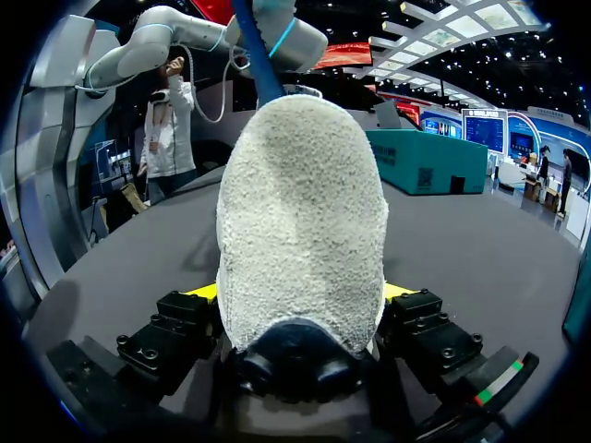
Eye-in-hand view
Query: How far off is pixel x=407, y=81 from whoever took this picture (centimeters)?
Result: That's 425.4 centimeters.
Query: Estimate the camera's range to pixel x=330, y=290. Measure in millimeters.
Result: Pixel x=330, y=290 sits about 56 millimeters away.
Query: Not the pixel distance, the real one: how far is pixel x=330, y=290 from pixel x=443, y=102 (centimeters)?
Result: Estimated: 715.8 centimeters.
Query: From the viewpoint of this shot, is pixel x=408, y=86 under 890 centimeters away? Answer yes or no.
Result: yes
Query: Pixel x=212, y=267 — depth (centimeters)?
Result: Estimated at 18.4 centimeters.
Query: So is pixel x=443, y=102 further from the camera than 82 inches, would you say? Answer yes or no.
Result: yes
